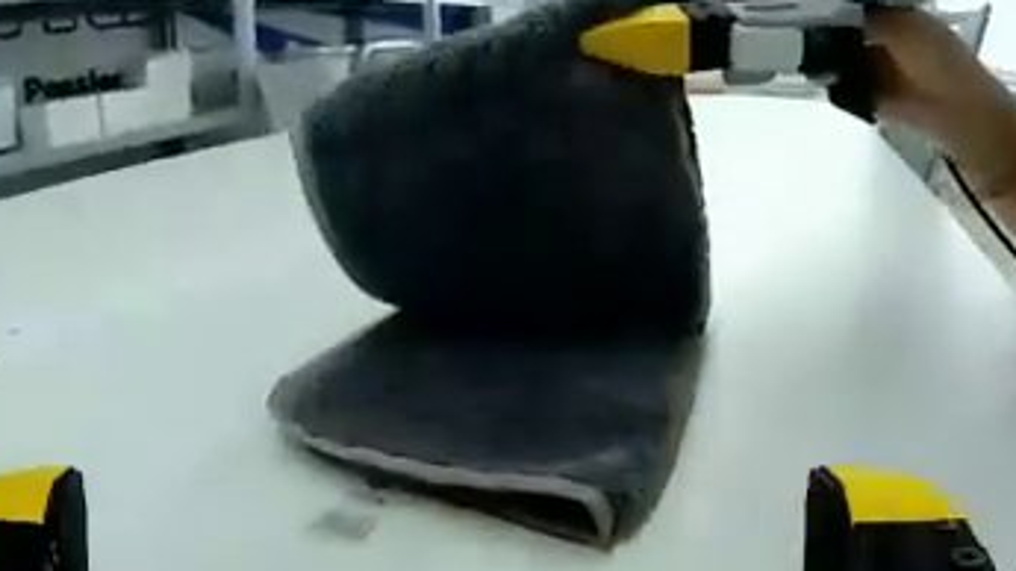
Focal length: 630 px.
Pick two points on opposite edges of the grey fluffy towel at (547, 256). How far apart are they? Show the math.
Actual size: about 20.1 cm
Endpoints: (324, 234), (708, 272)
Size in pixels = sqrt((708 - 324)^2 + (272 - 234)^2) = 386 px
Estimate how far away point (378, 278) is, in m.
0.333
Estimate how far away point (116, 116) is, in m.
2.154
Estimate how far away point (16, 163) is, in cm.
176.5
